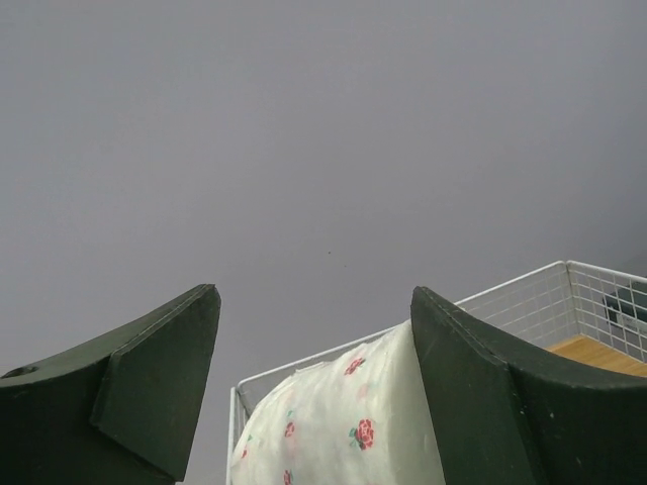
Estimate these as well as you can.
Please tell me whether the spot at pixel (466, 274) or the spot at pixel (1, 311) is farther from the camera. The spot at pixel (466, 274).
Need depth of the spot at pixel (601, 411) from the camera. 47 mm, roughly.
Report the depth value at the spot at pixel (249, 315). I'd say 535 mm.
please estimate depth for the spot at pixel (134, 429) Approximately 86 mm.
